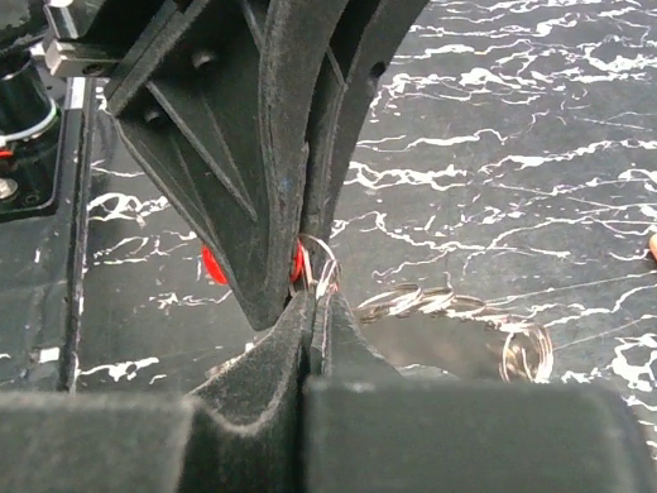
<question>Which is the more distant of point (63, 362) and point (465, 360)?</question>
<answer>point (63, 362)</answer>
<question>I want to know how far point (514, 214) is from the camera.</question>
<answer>about 406 mm</answer>
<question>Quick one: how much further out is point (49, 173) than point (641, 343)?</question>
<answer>about 73 mm</answer>
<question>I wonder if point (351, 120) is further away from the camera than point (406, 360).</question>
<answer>no</answer>
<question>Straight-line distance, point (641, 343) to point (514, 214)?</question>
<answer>about 123 mm</answer>
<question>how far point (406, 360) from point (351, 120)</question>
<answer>about 82 mm</answer>
